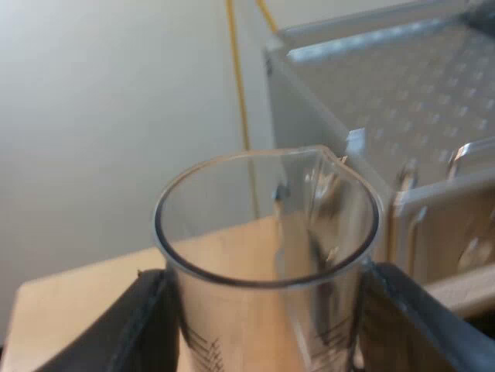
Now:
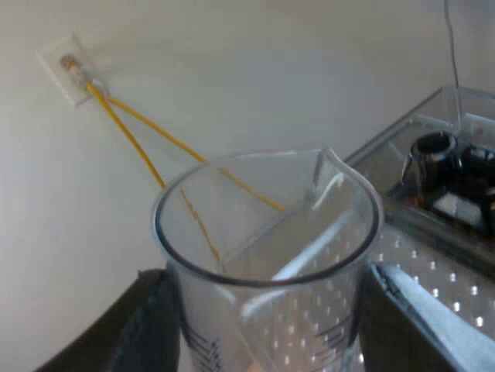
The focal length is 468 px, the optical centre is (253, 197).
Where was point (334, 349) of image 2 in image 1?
moved
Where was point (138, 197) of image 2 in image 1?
[204, 57]
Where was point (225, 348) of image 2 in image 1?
moved
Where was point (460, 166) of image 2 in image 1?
out of view
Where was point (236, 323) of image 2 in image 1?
moved
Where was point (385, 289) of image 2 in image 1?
on the gripper
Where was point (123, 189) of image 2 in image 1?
[193, 42]
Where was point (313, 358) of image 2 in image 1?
moved
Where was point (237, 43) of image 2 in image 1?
out of view
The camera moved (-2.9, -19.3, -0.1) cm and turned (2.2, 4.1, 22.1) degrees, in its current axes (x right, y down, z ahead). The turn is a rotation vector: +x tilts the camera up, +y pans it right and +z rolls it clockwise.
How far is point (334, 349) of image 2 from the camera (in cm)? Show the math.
Same point in image 1: it moved, so can't triangulate
Depth ≈ 10.5 cm
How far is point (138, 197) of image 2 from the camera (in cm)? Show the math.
Same point in image 1: (204, 57)
Lens distortion: small
With the camera's turn undone = (204, 57) rotated by (-2.2, -4.1, -22.1) degrees = (125, 109)
Parallax in y = 109 - 197 = -88 px
Pixels from centre = 109 - 197 = -88 px
Depth = (focal length × move down - pixels from centre × move ahead) / parallax = (468 × (-19.3) - (-88) × (-0.1)) / (-88) = (-9032.4 - 8.8) / (-88) = -9041.2 / (-88) = 102.7 cm
